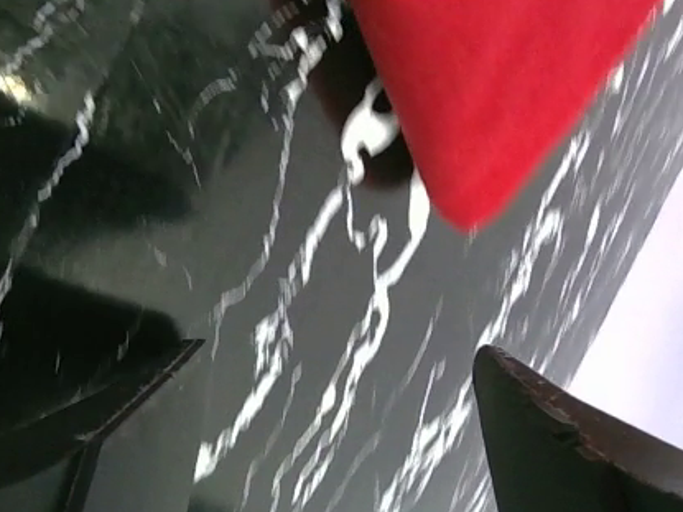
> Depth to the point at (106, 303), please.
128 millimeters
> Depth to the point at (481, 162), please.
179 millimeters
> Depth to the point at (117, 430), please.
93 millimeters
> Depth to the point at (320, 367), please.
204 millimeters
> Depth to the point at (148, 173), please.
124 millimeters
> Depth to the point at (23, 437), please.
90 millimeters
